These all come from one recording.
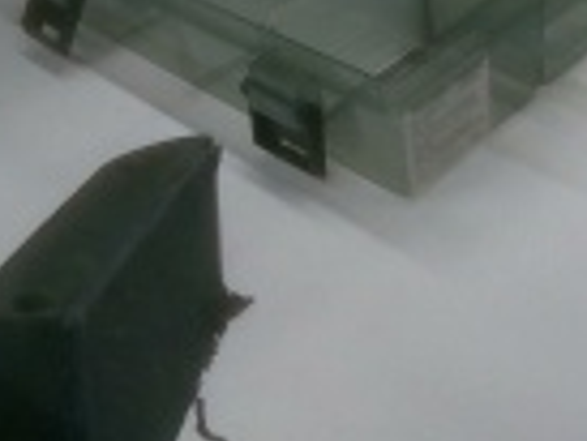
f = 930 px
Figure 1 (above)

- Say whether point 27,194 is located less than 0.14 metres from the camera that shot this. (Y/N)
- N.
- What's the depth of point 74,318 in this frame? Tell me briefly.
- It's about 0.069 metres away.
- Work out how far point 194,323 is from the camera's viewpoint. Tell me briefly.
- About 0.094 metres from the camera.
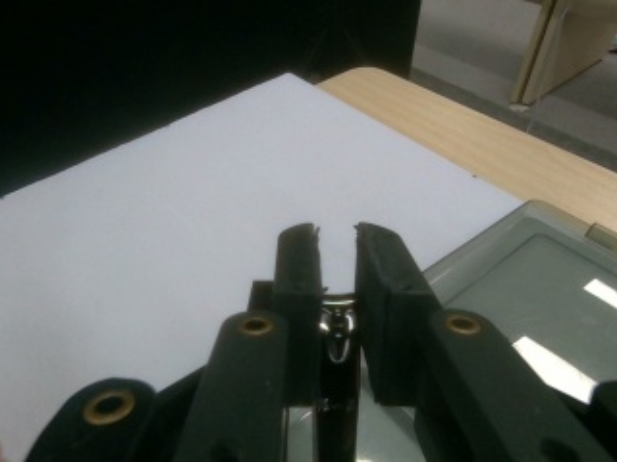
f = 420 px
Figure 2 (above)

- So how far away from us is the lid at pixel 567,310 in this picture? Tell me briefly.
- Approximately 0.197 metres.
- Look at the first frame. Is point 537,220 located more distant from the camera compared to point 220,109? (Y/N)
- N.
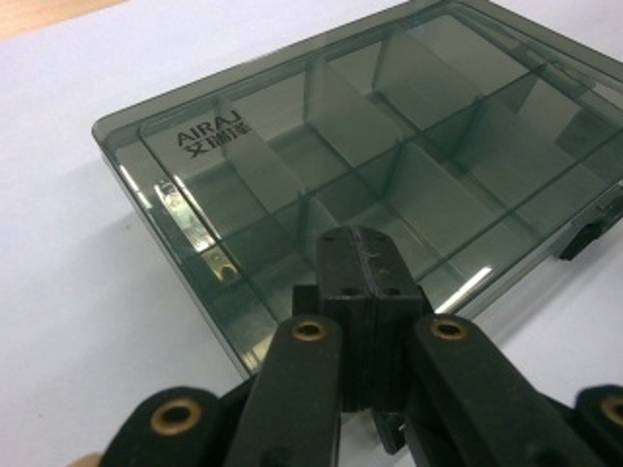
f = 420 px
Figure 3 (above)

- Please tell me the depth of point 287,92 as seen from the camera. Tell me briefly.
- Depth: 0.209 metres.
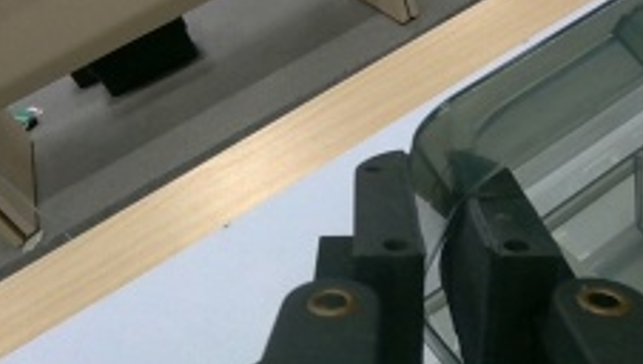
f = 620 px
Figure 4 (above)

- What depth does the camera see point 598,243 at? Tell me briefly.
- Its depth is about 0.228 metres.
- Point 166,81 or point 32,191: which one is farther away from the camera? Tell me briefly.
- Looks like point 166,81.
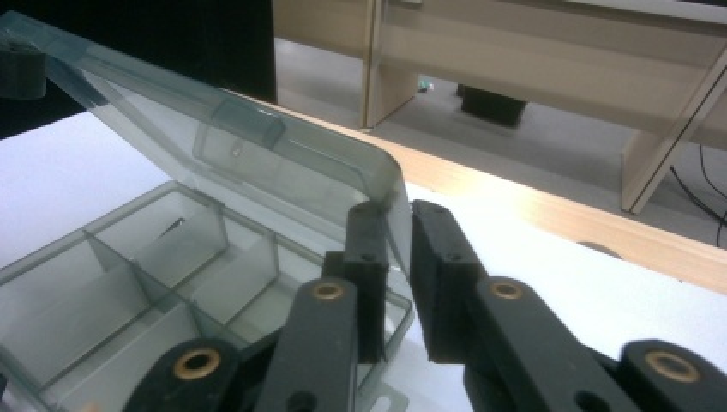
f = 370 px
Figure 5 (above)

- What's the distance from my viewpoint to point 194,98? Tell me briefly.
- About 0.130 metres.
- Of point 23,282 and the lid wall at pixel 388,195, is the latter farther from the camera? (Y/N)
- N.
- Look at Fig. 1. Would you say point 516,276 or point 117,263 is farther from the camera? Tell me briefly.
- Point 516,276 sits farther back.
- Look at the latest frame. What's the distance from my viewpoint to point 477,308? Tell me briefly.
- The camera is 0.065 metres from point 477,308.
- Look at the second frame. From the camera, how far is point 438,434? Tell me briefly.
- 0.062 metres from the camera.
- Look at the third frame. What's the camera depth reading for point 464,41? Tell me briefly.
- 0.222 metres from the camera.
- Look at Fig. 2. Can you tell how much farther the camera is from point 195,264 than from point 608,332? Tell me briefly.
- Around 0.039 metres deeper.
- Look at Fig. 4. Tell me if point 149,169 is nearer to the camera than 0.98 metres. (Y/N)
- N.
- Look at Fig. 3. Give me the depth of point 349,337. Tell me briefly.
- Depth: 0.079 metres.
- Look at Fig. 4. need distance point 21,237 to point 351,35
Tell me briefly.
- I get 1.031 metres.
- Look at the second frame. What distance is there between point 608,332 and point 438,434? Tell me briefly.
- Approximately 0.172 metres.
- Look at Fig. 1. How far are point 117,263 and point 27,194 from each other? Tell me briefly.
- About 0.225 metres.
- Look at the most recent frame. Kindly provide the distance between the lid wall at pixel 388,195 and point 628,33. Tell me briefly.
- Best guess: 1.453 metres.
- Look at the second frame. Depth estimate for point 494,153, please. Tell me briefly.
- It's roughly 0.318 metres from the lens.
